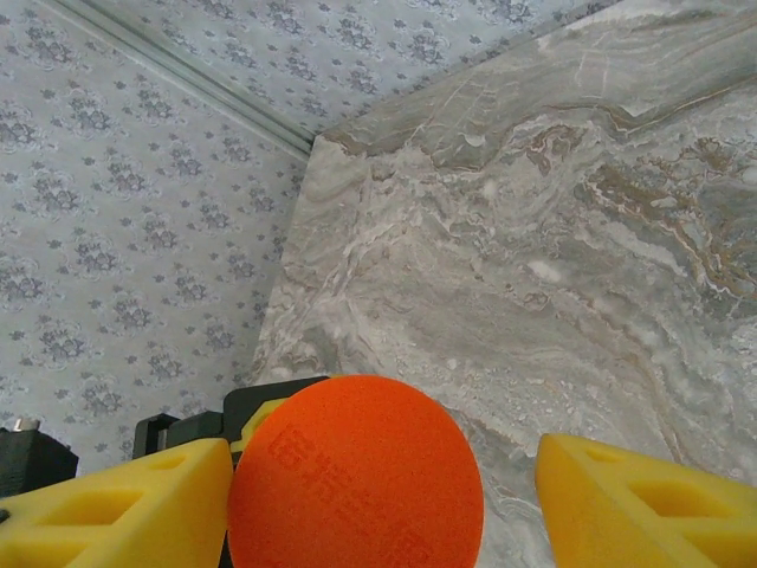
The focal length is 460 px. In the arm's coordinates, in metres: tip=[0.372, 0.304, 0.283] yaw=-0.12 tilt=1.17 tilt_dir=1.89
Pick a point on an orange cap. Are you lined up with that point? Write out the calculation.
Orange cap: pixel (355, 473)
Going straight down, the gripper lands at: (385, 459)
Gap right in the image ~ -0.003 m
Gap up in the image ~ -0.003 m
Image right, in the arm's axes = (cos(yaw), sin(yaw)) = (cos(-0.12), sin(-0.12)) = (0.993, -0.120)
Image up, in the arm's axes = (-sin(yaw), cos(yaw)) = (0.120, 0.993)
Move = gap right * image right + gap up * image up = -0.003 * (0.993, -0.120) + (-0.003) * (0.120, 0.993) = (-0.003, -0.003) m
Target = tip + move = (0.372, 0.304) + (-0.003, -0.003) = (0.369, 0.301) m
Length of the move = sqrt((-0.003)**2 + (-0.003)**2) = 0.004 m
Lined up (within 0.02 m)? 0.004 < 0.02, so yes
